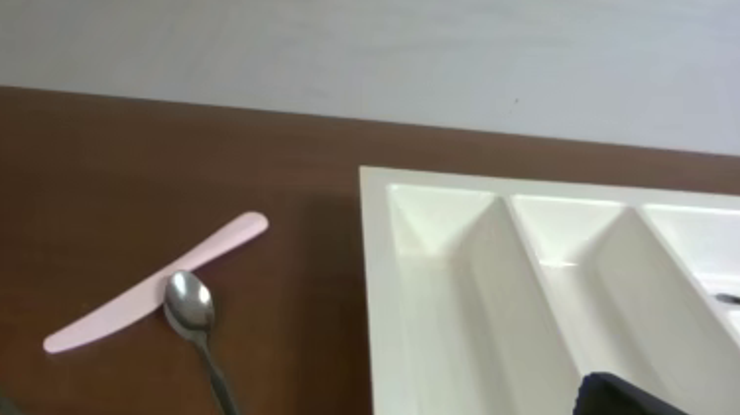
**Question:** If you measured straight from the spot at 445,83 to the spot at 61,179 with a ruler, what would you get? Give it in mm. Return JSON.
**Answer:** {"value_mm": 349}

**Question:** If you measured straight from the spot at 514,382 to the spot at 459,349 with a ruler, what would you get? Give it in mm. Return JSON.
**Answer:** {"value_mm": 35}

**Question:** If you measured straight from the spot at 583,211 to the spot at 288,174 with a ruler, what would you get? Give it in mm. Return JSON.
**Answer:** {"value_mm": 218}

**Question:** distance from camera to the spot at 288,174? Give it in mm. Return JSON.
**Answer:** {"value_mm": 512}

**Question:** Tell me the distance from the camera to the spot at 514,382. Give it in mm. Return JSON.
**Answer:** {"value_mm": 348}

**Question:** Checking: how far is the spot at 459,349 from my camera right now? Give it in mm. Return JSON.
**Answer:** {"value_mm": 369}

